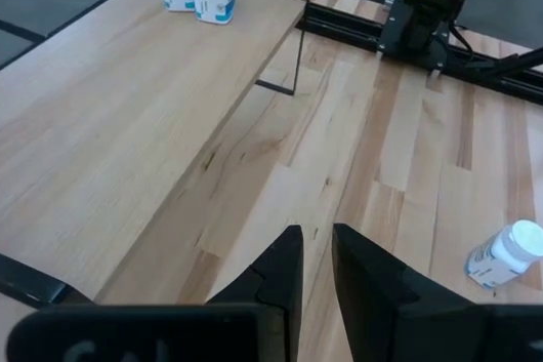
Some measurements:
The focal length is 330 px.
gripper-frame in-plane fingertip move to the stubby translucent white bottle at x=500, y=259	Right by 211 millimetres and down by 136 millimetres
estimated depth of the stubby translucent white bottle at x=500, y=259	339 millimetres
